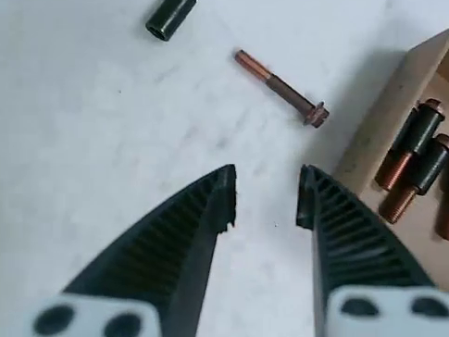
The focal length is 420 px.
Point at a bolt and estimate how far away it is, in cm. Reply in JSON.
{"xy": [279, 89], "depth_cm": 28.4}
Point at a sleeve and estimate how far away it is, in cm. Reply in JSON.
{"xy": [169, 12], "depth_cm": 26.9}
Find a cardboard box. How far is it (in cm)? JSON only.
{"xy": [399, 106], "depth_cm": 26.5}
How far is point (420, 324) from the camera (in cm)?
7.2
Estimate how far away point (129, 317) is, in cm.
7.3
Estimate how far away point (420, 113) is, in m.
0.296
